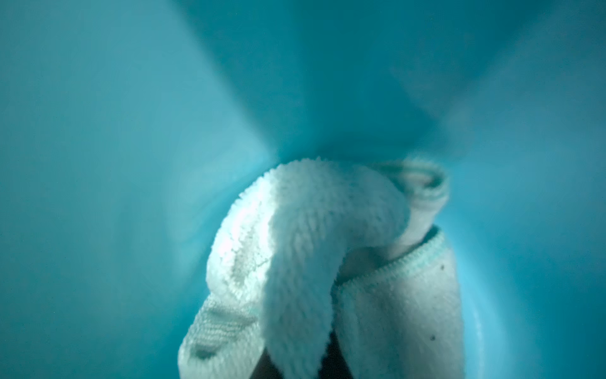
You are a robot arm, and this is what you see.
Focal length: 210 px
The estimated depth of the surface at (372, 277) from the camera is 8.7cm.
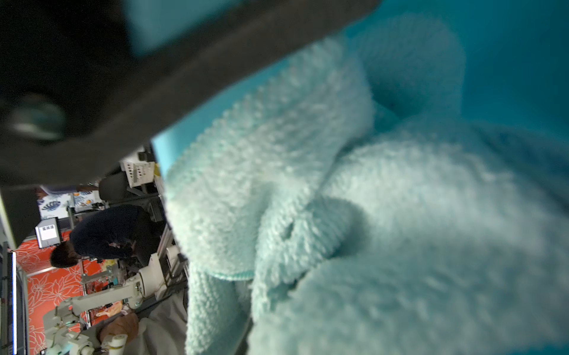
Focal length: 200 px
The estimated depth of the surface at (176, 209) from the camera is 5.8cm.
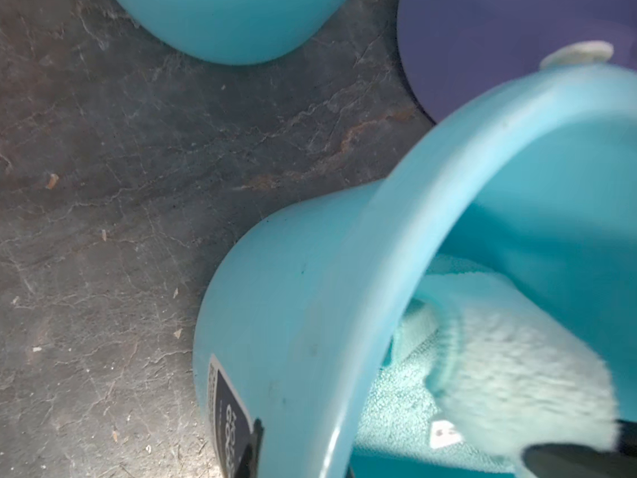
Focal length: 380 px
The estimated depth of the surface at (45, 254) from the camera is 20.6cm.
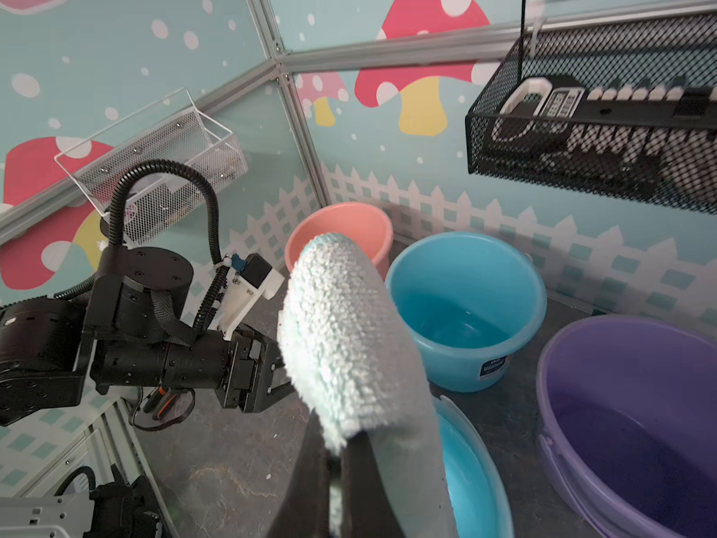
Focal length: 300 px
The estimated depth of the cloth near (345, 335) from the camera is 8.8cm.
